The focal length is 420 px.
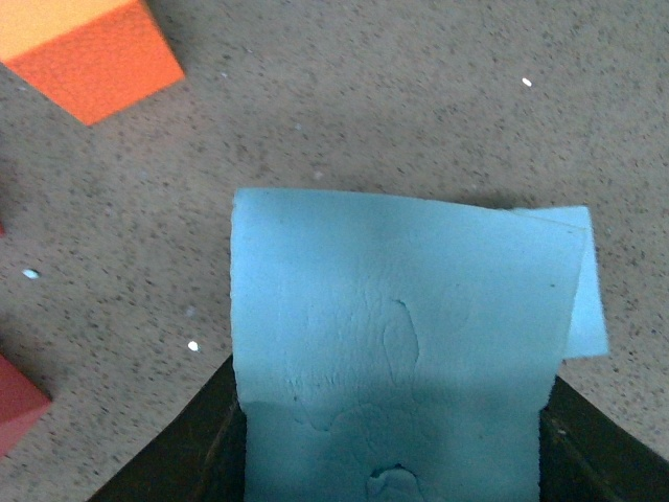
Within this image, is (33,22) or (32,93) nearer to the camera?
(33,22)

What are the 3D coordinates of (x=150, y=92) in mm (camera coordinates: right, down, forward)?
(-96, -86, 217)

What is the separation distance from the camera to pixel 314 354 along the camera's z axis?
0.067 m

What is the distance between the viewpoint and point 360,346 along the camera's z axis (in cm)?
6.6

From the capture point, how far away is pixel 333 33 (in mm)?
232

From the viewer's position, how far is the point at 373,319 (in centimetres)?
6.6

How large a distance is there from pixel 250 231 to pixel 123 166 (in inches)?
7.11

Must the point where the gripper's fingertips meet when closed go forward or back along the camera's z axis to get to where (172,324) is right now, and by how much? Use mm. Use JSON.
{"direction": "forward", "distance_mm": 102}

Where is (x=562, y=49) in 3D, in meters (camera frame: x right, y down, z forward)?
(0.132, -0.120, 0.239)

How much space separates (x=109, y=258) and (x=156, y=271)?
2.4cm

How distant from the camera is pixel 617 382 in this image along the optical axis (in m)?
0.213

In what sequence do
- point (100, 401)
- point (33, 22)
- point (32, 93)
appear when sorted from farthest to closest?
point (32, 93)
point (100, 401)
point (33, 22)

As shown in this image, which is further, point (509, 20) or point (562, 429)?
point (509, 20)

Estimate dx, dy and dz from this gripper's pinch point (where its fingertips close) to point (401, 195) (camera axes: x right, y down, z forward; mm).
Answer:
(26, -51, 119)

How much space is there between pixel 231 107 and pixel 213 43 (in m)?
0.038

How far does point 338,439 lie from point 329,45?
221mm

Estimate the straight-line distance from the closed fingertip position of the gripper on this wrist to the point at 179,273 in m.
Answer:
0.138

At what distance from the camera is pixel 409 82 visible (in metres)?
0.231

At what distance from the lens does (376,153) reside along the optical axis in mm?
224

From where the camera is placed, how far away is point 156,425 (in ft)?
0.649

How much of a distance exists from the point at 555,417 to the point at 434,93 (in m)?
0.200

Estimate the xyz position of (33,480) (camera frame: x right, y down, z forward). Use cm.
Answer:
(-13.9, 10.3, 19.2)

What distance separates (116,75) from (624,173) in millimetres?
268

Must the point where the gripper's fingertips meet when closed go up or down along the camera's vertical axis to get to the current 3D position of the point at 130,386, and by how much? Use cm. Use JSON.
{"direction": "down", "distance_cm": 4.4}

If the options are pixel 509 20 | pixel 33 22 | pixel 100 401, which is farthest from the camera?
pixel 509 20

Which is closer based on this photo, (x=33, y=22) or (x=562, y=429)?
(x=562, y=429)

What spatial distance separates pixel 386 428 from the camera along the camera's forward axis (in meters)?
0.067
